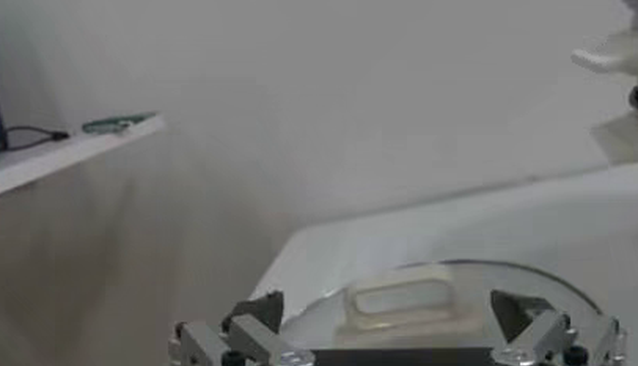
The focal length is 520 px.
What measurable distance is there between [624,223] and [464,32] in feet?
0.999

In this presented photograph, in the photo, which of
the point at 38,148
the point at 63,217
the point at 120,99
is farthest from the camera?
the point at 63,217

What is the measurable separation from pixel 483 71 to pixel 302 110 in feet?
0.826

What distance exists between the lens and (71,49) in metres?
0.796

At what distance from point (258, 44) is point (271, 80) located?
5.1 centimetres

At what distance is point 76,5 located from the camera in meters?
0.773

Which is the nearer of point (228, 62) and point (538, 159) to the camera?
point (538, 159)

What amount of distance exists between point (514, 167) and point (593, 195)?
125mm

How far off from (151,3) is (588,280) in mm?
654

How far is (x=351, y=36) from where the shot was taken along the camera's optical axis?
688 millimetres

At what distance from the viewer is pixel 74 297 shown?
937 mm

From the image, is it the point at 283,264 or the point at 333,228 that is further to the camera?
the point at 333,228

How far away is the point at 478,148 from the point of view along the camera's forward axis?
27.15 inches

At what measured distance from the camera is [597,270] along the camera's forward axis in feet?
1.402

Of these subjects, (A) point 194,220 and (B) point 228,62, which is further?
(A) point 194,220

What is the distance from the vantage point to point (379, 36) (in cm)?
67.9

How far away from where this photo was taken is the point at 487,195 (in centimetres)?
68.4

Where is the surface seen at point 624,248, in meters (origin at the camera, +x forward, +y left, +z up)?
(0.448, -0.277, -0.060)

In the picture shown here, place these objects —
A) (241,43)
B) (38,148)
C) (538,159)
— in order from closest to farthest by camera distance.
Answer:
(38,148), (538,159), (241,43)

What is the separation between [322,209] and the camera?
0.774 m

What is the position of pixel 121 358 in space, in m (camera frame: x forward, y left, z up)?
(0.955, 0.351, -0.315)

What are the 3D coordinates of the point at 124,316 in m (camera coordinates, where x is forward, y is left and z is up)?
(0.923, 0.334, -0.231)

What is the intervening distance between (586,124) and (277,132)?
0.420 metres
